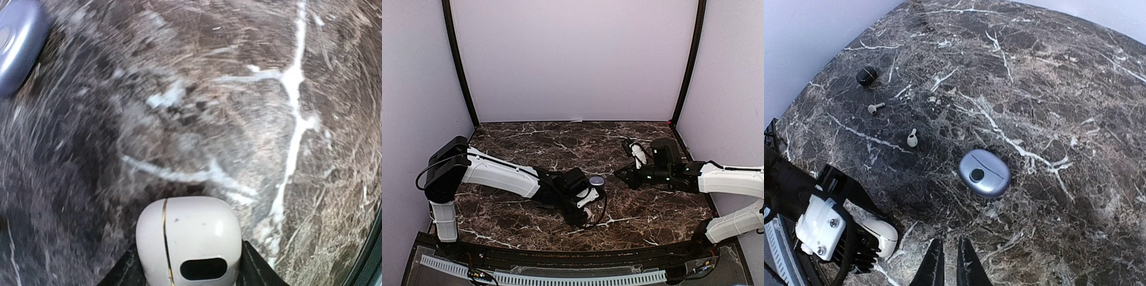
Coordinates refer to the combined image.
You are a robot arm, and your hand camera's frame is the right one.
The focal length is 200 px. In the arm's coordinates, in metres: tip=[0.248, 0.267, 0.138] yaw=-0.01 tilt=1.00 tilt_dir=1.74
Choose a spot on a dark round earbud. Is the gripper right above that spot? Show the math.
Dark round earbud: pixel (866, 75)
Where the gripper would land: (982, 248)
Gap right in the picture ≈ -0.213 m
Gap up in the picture ≈ 0.325 m
Picture right, in the arm's axes = (cos(yaw), sin(yaw)) = (cos(-0.01), sin(-0.01)) = (1.000, -0.010)
Picture up, in the arm's axes = (-sin(yaw), cos(yaw)) = (0.010, 1.000)
Move = gap right * picture right + gap up * picture up = -0.213 * (1.000, -0.010) + 0.325 * (0.010, 1.000) = (-0.210, 0.327) m
Target = tip + move = (0.248, 0.267) + (-0.210, 0.327) = (0.038, 0.594) m
Length of the move = sqrt((-0.210)^2 + 0.327^2) = 0.389 m
Lined up (within 0.02 m)? 0.389 >= 0.02, so no
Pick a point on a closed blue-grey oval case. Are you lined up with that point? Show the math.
Closed blue-grey oval case: pixel (984, 172)
Where the gripper would land: (982, 248)
Gap right in the picture ≈ 0.010 m
Gap up in the picture ≈ 0.079 m
Picture right, in the arm's axes = (cos(yaw), sin(yaw)) = (cos(-0.01), sin(-0.01)) = (1.000, -0.010)
Picture up, in the arm's axes = (-sin(yaw), cos(yaw)) = (0.010, 1.000)
Move = gap right * picture right + gap up * picture up = 0.010 * (1.000, -0.010) + 0.079 * (0.010, 1.000) = (0.011, 0.079) m
Target = tip + move = (0.248, 0.267) + (0.011, 0.079) = (0.259, 0.346) m
Length of the move = sqrt(0.011^2 + 0.079^2) = 0.080 m
Lined up (within 0.02 m)? 0.080 >= 0.02, so no
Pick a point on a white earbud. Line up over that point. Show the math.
White earbud: pixel (912, 139)
Where the gripper would land: (982, 248)
Gap right in the picture ≈ -0.086 m
Gap up in the picture ≈ 0.145 m
Picture right, in the arm's axes = (cos(yaw), sin(yaw)) = (cos(-0.01), sin(-0.01)) = (1.000, -0.010)
Picture up, in the arm's axes = (-sin(yaw), cos(yaw)) = (0.010, 1.000)
Move = gap right * picture right + gap up * picture up = -0.086 * (1.000, -0.010) + 0.145 * (0.010, 1.000) = (-0.085, 0.146) m
Target = tip + move = (0.248, 0.267) + (-0.085, 0.146) = (0.163, 0.413) m
Length of the move = sqrt((-0.085)^2 + 0.146^2) = 0.169 m
Lined up before moving (within 0.02 m)? 0.169 >= 0.02, so no
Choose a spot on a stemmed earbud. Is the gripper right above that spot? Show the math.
Stemmed earbud: pixel (876, 107)
Where the gripper would land: (982, 248)
Gap right in the picture ≈ -0.177 m
Gap up in the picture ≈ 0.237 m
Picture right, in the arm's axes = (cos(yaw), sin(yaw)) = (cos(-0.01), sin(-0.01)) = (1.000, -0.010)
Picture up, in the arm's axes = (-sin(yaw), cos(yaw)) = (0.010, 1.000)
Move = gap right * picture right + gap up * picture up = -0.177 * (1.000, -0.010) + 0.237 * (0.010, 1.000) = (-0.175, 0.239) m
Target = tip + move = (0.248, 0.267) + (-0.175, 0.239) = (0.073, 0.506) m
Length of the move = sqrt((-0.175)^2 + 0.239^2) = 0.296 m
Lined up (within 0.02 m)? 0.296 >= 0.02, so no
